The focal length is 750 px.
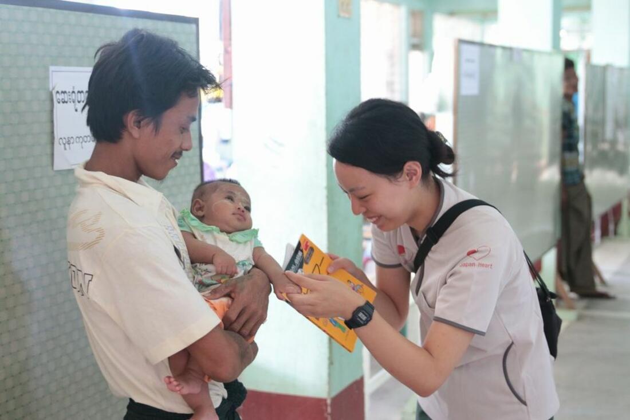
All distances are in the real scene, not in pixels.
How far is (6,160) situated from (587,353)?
13.1 ft

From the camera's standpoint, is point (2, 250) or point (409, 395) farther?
point (409, 395)

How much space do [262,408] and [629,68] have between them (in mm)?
7295

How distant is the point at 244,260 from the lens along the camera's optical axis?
5.39 feet

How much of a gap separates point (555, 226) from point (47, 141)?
4.27 m

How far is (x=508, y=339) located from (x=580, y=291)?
460 cm

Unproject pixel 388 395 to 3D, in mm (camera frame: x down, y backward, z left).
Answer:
(979, -3961, -386)

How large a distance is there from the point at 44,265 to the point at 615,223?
8.47 m

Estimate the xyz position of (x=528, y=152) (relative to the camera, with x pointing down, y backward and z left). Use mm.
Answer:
(-350, -4523, -1293)

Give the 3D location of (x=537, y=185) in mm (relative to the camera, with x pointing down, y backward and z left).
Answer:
(-152, -4734, -1407)

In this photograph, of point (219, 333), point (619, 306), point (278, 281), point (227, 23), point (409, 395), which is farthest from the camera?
point (619, 306)

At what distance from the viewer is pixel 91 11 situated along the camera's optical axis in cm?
188

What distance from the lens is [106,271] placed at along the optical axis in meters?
1.22

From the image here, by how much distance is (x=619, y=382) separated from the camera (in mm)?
4195

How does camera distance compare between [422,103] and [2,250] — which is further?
[422,103]

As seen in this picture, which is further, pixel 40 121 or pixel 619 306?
pixel 619 306

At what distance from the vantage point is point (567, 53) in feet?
20.9

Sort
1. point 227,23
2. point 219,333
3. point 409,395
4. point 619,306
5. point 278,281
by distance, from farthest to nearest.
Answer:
point 619,306 → point 409,395 → point 227,23 → point 278,281 → point 219,333

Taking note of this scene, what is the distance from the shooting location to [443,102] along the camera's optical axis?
3.31 m

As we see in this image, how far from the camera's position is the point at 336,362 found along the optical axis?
3.00 metres

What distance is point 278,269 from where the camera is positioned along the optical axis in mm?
1633

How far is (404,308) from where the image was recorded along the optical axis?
6.81 feet

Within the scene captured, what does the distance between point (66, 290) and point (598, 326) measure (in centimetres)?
436
